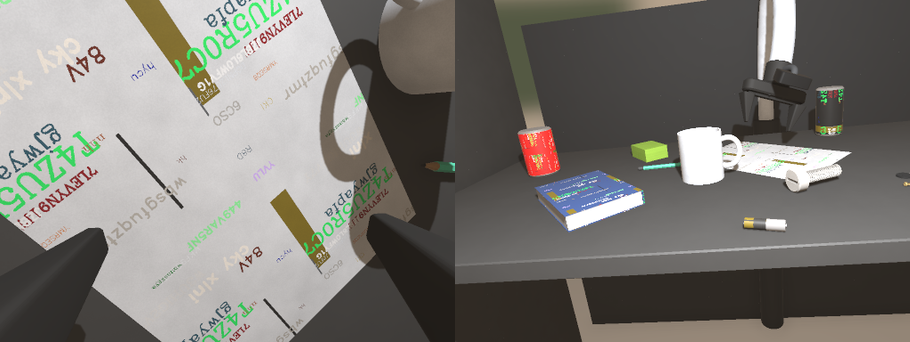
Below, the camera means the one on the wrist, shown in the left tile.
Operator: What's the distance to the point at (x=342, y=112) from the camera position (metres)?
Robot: Approximately 0.181 m.
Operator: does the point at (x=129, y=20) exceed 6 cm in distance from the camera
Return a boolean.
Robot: True
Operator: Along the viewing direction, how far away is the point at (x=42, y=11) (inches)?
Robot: Approximately 4.6 in.
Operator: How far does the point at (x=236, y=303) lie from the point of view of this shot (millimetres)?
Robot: Approximately 182 mm.
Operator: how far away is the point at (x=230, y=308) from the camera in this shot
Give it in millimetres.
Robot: Approximately 181 mm.
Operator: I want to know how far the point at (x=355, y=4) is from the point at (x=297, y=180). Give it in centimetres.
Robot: Approximately 12.0 cm.
